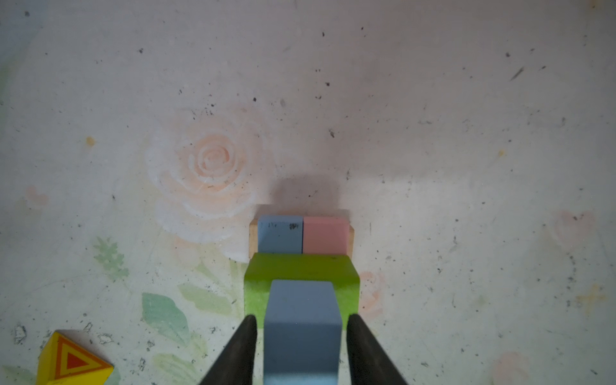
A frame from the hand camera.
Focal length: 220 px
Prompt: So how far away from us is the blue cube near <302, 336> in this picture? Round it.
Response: 8 cm

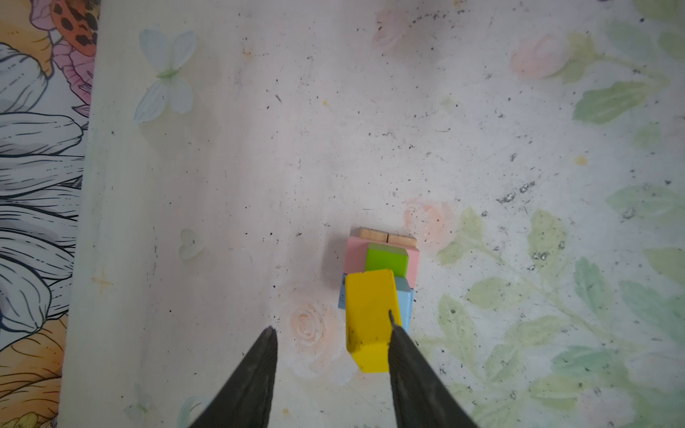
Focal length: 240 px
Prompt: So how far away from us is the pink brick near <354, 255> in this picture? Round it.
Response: 21 cm

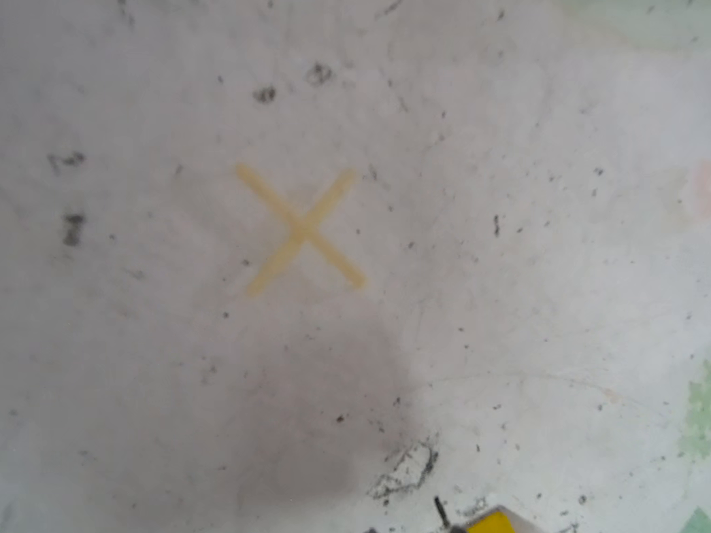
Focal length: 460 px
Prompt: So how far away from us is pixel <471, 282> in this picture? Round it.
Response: 11 cm

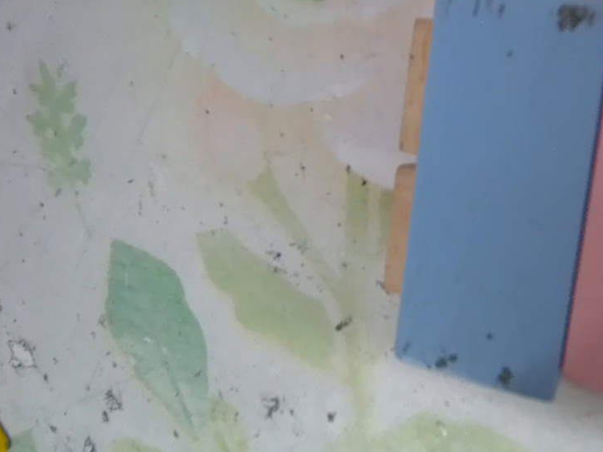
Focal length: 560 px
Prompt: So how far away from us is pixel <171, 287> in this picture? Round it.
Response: 17 cm

